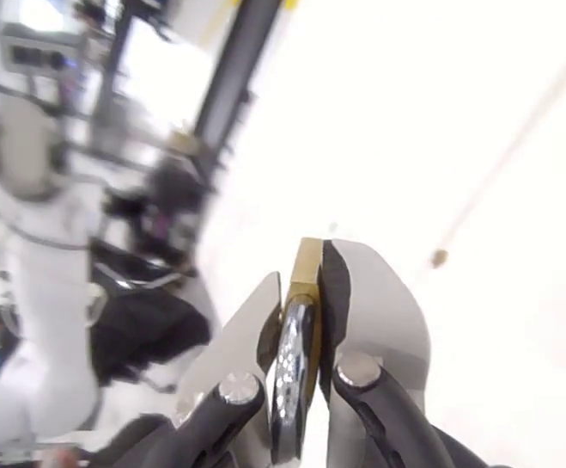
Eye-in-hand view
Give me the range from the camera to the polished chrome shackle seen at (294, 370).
About 93 mm.
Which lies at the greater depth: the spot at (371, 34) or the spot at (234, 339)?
The spot at (371, 34).
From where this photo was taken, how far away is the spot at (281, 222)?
About 477 mm.
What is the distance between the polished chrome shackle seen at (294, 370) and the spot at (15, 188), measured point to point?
About 331 mm.
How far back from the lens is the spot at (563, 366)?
About 191 mm.
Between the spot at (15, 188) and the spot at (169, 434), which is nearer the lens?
The spot at (169, 434).
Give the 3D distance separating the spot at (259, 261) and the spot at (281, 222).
About 58 mm.
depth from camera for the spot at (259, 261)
About 499 mm.
